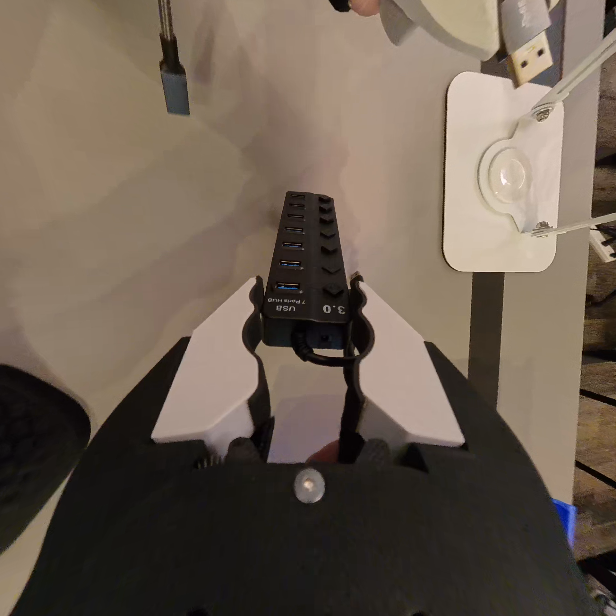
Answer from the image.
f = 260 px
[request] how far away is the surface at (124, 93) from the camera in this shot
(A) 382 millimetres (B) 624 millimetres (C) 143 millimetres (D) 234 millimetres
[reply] D
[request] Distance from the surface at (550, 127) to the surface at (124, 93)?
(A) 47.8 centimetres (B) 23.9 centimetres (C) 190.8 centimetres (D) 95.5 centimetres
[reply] A
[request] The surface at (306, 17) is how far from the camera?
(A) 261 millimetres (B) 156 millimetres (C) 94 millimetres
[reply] A
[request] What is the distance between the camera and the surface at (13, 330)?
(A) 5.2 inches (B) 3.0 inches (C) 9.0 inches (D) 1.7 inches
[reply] C
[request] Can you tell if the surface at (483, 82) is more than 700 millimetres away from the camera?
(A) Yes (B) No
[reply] B
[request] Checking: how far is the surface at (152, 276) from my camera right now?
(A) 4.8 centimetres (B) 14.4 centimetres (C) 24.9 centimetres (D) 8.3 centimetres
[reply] C
